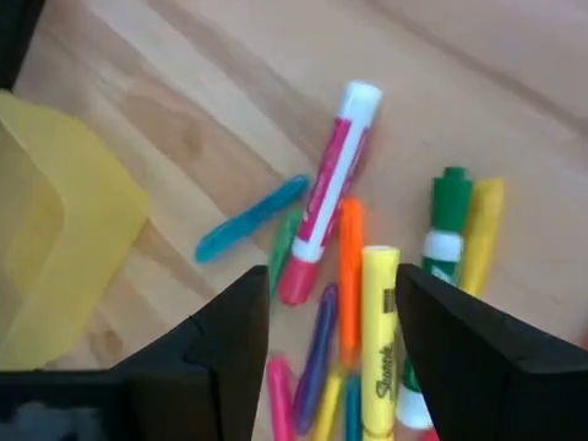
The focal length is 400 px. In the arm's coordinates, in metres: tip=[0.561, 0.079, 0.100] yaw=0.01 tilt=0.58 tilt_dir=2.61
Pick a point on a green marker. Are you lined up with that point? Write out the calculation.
Green marker: at (442, 250)
Going straight down, the gripper lands at: (421, 244)
Error right in the image ≈ 0.010 m
Error up in the image ≈ -0.002 m
Image right, in the arm's axes = (cos(yaw), sin(yaw)) = (cos(0.01), sin(0.01)) = (1.000, 0.010)
Image up, in the arm's axes = (-sin(yaw), cos(yaw)) = (-0.010, 1.000)
Move = error right × image right + error up × image up = 0.010 × (1.000, 0.010) + (-0.002) × (-0.010, 1.000) = (0.010, -0.002) m
New position = tip + move = (0.561, 0.079) + (0.010, -0.002) = (0.571, 0.077) m
Distance to move = √(0.010² + (-0.002)²) = 0.010 m
Lined up (within 0.02 m)? 0.010 < 0.02, so yes
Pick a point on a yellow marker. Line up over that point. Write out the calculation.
Yellow marker: at (380, 256)
Going straight down, the gripper lands at: (421, 244)
Error right in the image ≈ -0.019 m
Error up in the image ≈ -0.007 m
Image right, in the arm's axes = (cos(yaw), sin(yaw)) = (cos(0.01), sin(0.01)) = (1.000, 0.010)
Image up, in the arm's axes = (-sin(yaw), cos(yaw)) = (-0.010, 1.000)
Move = error right × image right + error up × image up = -0.019 × (1.000, 0.010) + (-0.007) × (-0.010, 1.000) = (-0.019, -0.007) m
New position = tip + move = (0.561, 0.079) + (-0.019, -0.007) = (0.542, 0.072) m
Distance to move = √((-0.019)² + (-0.007)²) = 0.02025 m
Lined up already (within 0.02 m)? 0.02025 ≥ 0.02, so no
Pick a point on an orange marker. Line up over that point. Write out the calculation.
Orange marker: at (349, 282)
Going straight down, the gripper lands at: (421, 244)
Error right in the image ≈ -0.036 m
Error up in the image ≈ -0.023 m
Image right, in the arm's axes = (cos(yaw), sin(yaw)) = (cos(0.01), sin(0.01)) = (1.000, 0.010)
Image up, in the arm's axes = (-sin(yaw), cos(yaw)) = (-0.010, 1.000)
Move = error right × image right + error up × image up = -0.036 × (1.000, 0.010) + (-0.023) × (-0.010, 1.000) = (-0.036, -0.023) m
New position = tip + move = (0.561, 0.079) + (-0.036, -0.023) = (0.525, 0.056) m
Distance to move = √((-0.036)² + (-0.023)²) = 0.043 m
Lined up already (within 0.02 m)? 0.043 ≥ 0.02, so no
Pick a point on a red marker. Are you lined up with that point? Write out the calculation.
Red marker: at (360, 96)
Going straight down, the gripper lands at: (421, 244)
Error right in the image ≈ -0.029 m
Error up in the image ≈ 0.070 m
Image right, in the arm's axes = (cos(yaw), sin(yaw)) = (cos(0.01), sin(0.01)) = (1.000, 0.010)
Image up, in the arm's axes = (-sin(yaw), cos(yaw)) = (-0.010, 1.000)
Move = error right × image right + error up × image up = -0.029 × (1.000, 0.010) + 0.070 × (-0.010, 1.000) = (-0.030, 0.070) m
New position = tip + move = (0.561, 0.079) + (-0.030, 0.070) = (0.531, 0.149) m
Distance to move = √((-0.030)² + 0.070²) = 0.076 m
Lined up (within 0.02 m)? 0.076 ≥ 0.02, so no
